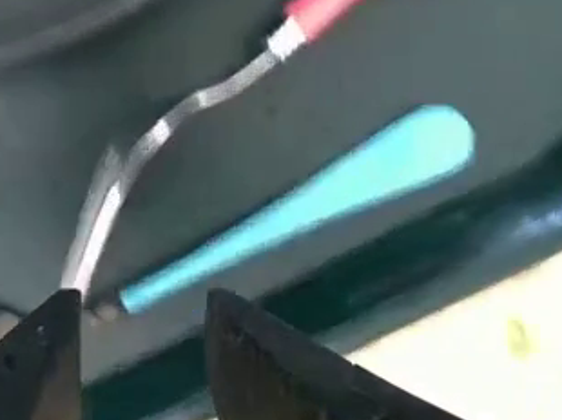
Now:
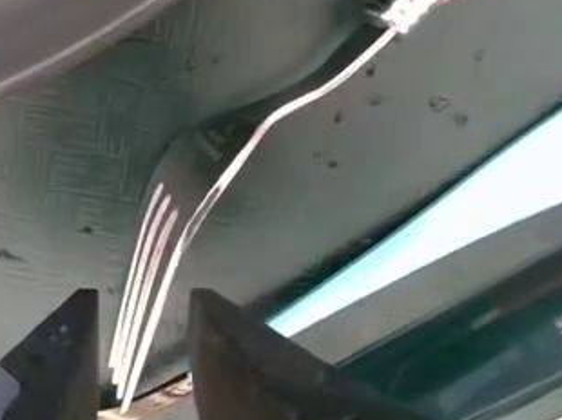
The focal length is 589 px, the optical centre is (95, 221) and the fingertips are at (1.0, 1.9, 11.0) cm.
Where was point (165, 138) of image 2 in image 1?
[115, 125]
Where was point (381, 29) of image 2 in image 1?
[269, 58]
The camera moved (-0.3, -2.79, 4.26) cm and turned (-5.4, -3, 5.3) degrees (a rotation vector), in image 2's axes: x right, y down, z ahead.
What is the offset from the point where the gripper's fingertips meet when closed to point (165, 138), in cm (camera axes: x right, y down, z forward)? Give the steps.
Same point in image 1: (115, 125)
Lens distortion: small
With the camera's turn undone = (115, 125) rotated by (5.4, 3, -5.3) degrees = (135, 64)
Disparity in y = 64 − 138 = -74 px
Pixels from centre = 64 − 221 = -157 px
Depth = (focal length × move down − pixels from centre × move ahead) / disparity = (589 × (-2.79) − (-157) × 4.26) / (-74) = (-1643.31 − (-668.82)) / (-74) = -974.49 / (-74) = 13.2 cm
Right of the camera = (x − centre x) × depth / focal length = (165 − 95) × 13.2 / 589 = 1.6 cm
Down from the camera = (y − centre y) × depth / focal length = (138 − 221) × 13.2 / 589 = -1.9 cm
From the fingertips = (right, down, depth) − fingertips = (1.6, -1.9, 13.2) − (1.0, 1.9, 11.0) = (0.6, -3.8, 2.2) cm
Between the fingers? no
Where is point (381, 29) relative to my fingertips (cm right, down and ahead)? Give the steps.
Same point in image 1: (269, 58)
Lens distortion: small
With the camera's turn undone = (269, 58) rotated by (5.4, 3, -5.3) degrees = (290, -25)
Disparity in x = 290 − 381 = -91 px
Pixels from centre = 290 − 95 = 195 px
Depth = (focal length × move right − pixels from centre × move ahead) / disparity = (589 × (-0.3) − 195 × 4.26) / (-91) = (-176.7 − 830.7) / (-91) = -1007.4 / (-91) = 11.1 cm
Right of the camera = (x − centre x) × depth / focal length = (381 − 95) × 11.1 / 589 = 5.4 cm
Down from the camera = (y − centre y) × depth / focal length = (29 − 221) × 11.1 / 589 = -3.6 cm
From the fingertips = (right, down, depth) − fingertips = (5.4, -3.6, 11.1) − (1.0, 1.9, 11.0) = (4.4, -5.5, 0.1) cm
Between the fingers? no
